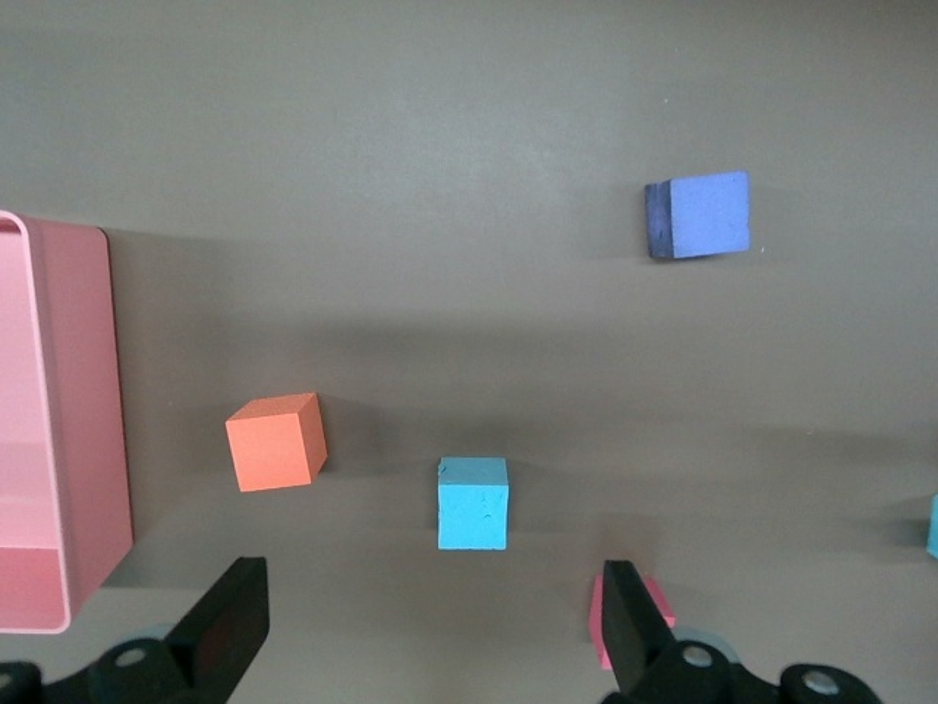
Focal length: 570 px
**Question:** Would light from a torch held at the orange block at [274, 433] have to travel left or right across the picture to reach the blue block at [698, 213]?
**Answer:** Right.

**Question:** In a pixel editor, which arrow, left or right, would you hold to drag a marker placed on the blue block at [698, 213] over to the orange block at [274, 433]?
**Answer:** Left.

